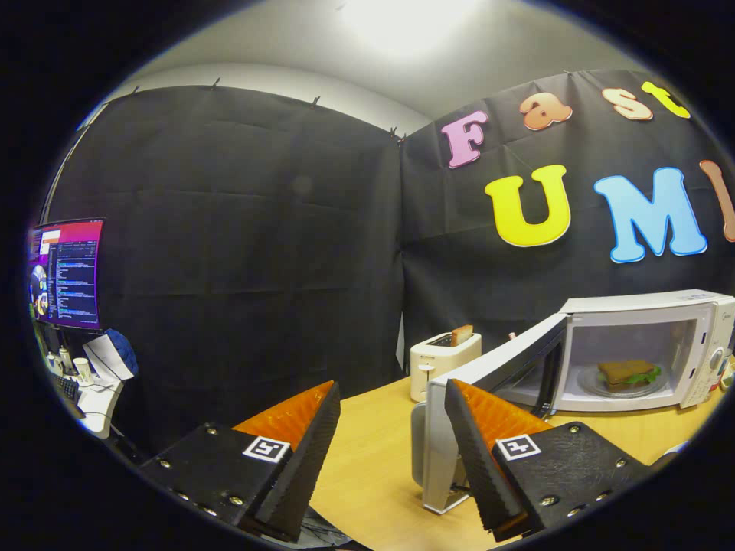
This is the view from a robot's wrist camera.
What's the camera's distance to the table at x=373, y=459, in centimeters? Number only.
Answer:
31.5
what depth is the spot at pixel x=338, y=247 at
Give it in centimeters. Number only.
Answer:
95.6
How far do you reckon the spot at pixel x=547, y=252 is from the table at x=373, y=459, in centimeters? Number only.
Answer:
76.5
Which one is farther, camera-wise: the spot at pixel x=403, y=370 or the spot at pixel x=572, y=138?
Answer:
spot at pixel x=403, y=370
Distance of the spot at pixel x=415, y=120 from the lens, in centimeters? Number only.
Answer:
209.8
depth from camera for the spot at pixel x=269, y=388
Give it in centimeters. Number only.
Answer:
74.2
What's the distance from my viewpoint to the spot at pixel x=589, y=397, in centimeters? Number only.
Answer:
27.5
